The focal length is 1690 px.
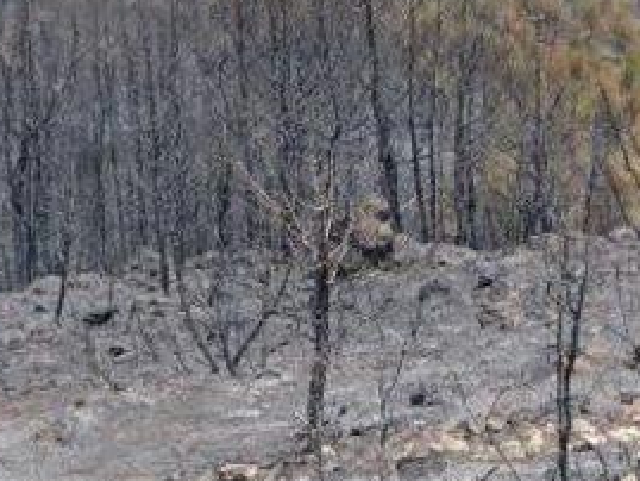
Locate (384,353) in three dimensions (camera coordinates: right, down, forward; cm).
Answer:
(90, 158, 2372)

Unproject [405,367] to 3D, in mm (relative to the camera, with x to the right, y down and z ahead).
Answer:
(1148, 1700, 22651)

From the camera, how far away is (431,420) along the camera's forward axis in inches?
771

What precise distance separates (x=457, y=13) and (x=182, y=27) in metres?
7.28

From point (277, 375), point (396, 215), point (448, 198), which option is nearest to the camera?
point (277, 375)

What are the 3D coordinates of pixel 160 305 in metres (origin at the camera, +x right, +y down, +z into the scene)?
(-2.68, 1.10, 28.76)

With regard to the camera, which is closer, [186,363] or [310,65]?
[186,363]

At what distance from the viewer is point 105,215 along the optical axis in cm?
3971

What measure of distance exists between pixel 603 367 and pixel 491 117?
726 inches

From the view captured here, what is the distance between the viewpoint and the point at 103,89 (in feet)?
139

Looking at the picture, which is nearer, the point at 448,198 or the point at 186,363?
the point at 186,363

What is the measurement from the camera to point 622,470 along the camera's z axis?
17.3 metres

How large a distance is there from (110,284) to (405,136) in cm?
1410

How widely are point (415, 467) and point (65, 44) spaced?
30199mm

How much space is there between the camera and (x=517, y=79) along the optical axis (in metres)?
41.6

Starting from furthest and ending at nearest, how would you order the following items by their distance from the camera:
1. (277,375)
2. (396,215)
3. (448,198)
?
1. (448,198)
2. (396,215)
3. (277,375)

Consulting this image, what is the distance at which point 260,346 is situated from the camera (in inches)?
1001

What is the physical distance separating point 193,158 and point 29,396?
640 inches

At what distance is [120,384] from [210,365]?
1250 mm

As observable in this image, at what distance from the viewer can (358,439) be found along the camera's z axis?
19.2 metres

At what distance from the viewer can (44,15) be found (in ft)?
161

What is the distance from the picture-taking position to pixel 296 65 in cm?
3710

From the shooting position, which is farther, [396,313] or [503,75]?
[503,75]
